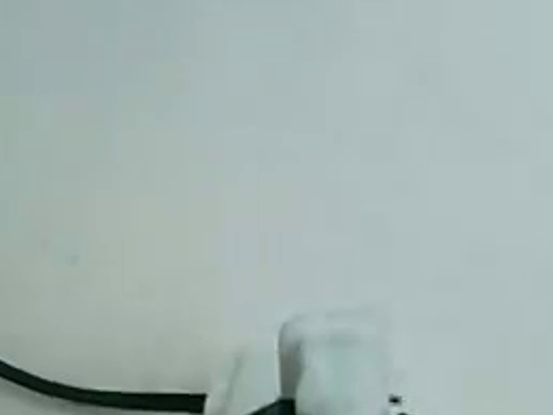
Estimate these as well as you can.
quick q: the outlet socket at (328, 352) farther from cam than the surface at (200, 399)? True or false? False
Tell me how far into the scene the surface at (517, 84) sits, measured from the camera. 27.0 centimeters
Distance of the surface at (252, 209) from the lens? 27.4 centimeters
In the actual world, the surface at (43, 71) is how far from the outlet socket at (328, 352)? 19.6 centimeters
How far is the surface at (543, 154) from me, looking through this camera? 26.0 centimeters
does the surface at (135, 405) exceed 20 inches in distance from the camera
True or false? False
